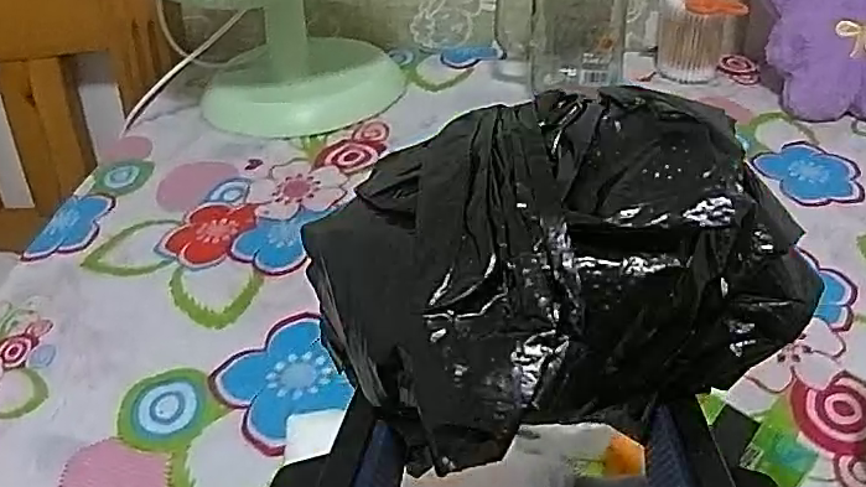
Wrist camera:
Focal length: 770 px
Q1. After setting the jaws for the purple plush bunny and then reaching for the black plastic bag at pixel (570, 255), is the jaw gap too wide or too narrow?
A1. too wide

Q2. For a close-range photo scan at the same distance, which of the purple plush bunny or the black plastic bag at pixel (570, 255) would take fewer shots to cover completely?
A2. the black plastic bag

